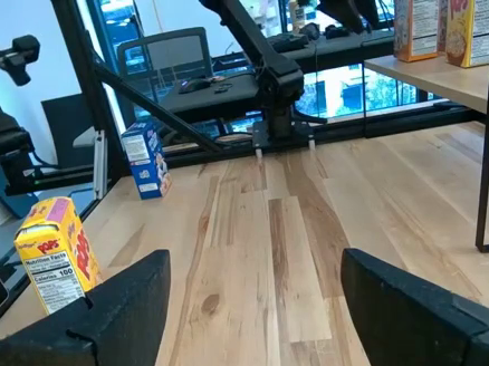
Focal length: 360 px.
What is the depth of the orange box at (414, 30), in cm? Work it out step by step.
Physical size ~ 6.0 cm
Edges: (395, 30), (438, 30)
Size in the image = 438 - 395 = 43 px
Depth = focal length * physical size / size in the image = 360 * 6.0 / 43 = 50.2 cm
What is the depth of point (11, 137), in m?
0.766
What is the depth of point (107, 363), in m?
0.065
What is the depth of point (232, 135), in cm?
84.4
